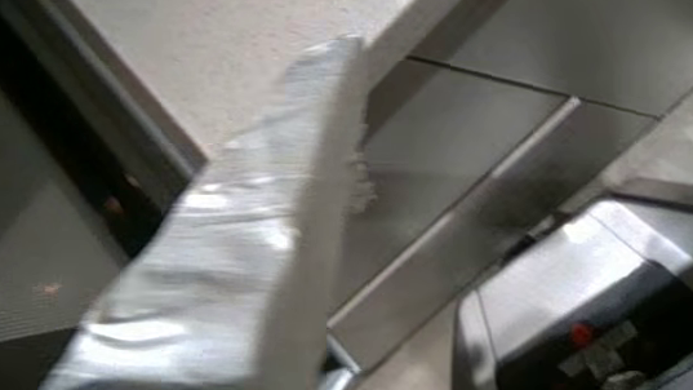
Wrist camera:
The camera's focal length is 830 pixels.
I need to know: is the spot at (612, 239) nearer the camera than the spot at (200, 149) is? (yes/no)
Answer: No
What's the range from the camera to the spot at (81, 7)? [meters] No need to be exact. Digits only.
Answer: 0.54
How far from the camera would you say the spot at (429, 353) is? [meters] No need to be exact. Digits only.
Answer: 1.35
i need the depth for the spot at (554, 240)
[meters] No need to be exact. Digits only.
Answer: 0.98
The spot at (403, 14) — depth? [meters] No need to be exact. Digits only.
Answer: 0.41
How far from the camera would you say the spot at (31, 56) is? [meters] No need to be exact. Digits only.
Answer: 0.56
